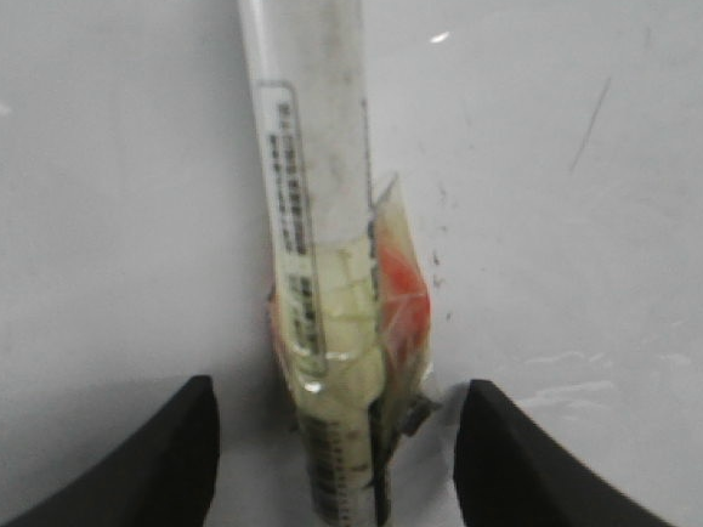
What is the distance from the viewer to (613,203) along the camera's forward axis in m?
0.115

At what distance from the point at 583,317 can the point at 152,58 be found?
95 millimetres

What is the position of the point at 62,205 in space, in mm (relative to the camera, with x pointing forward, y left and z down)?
(101, 49, -10)

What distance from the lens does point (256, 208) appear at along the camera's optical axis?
4.16 inches

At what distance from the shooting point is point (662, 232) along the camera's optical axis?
11.9 cm

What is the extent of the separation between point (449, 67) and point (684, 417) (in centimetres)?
9.7

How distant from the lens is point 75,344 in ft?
0.365

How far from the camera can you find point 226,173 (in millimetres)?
103

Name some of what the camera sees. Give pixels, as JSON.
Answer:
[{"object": "slim clear-barrelled marker", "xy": [316, 262]}]

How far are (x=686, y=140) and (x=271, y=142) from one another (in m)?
0.080

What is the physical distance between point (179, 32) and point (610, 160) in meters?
0.079

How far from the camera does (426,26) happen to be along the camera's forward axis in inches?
3.86

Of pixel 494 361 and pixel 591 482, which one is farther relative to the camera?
pixel 494 361

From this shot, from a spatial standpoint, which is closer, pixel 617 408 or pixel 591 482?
pixel 591 482

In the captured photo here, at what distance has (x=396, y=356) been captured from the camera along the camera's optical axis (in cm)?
10.1

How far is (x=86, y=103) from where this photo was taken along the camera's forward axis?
96 mm

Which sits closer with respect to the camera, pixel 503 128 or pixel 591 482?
pixel 591 482

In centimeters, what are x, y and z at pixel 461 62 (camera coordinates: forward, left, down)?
(10.1, -1.9, -3.4)
